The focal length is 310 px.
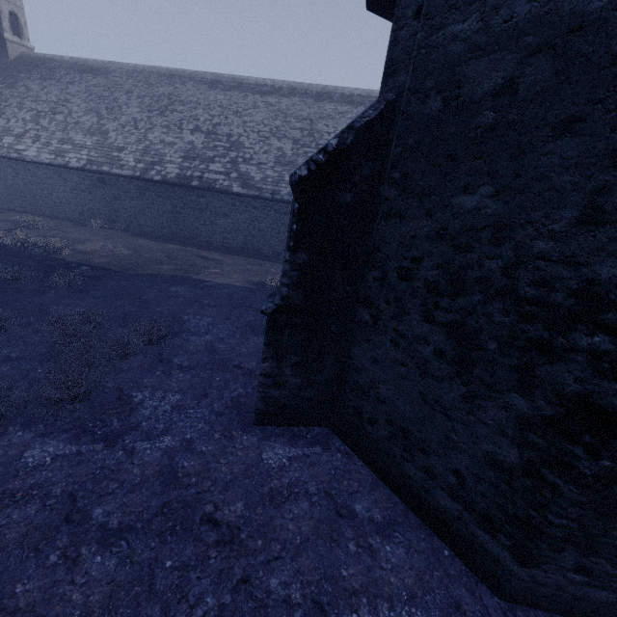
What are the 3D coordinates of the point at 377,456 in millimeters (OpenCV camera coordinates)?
(1051, 2256, 4703)

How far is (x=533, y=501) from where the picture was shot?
3.08m

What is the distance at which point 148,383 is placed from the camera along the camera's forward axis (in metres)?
6.03

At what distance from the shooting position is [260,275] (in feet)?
42.7

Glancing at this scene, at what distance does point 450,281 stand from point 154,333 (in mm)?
6412

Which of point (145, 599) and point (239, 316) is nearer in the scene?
point (145, 599)

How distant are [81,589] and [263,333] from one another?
5869 mm

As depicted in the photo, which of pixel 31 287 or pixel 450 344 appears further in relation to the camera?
pixel 31 287

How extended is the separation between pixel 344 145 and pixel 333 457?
180 inches

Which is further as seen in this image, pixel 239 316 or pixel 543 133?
pixel 239 316

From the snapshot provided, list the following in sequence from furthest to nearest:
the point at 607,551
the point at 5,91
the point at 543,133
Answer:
the point at 5,91 → the point at 607,551 → the point at 543,133

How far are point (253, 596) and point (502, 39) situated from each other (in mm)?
5896

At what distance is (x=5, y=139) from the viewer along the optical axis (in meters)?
17.3

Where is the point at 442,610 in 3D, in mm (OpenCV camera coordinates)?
(1451, 3283, 3352)

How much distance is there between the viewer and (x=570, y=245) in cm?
257

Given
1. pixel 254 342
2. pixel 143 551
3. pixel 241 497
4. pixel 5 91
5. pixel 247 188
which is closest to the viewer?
pixel 143 551

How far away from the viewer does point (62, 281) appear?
9195 mm

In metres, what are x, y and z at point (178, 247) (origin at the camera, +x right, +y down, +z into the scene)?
(-6.43, -3.03, 15.29)

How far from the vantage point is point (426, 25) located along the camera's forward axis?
3.20 meters

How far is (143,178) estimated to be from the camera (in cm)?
1567

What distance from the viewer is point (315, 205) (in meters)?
3.98

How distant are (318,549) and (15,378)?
605 centimetres

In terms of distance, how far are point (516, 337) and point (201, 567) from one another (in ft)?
13.6
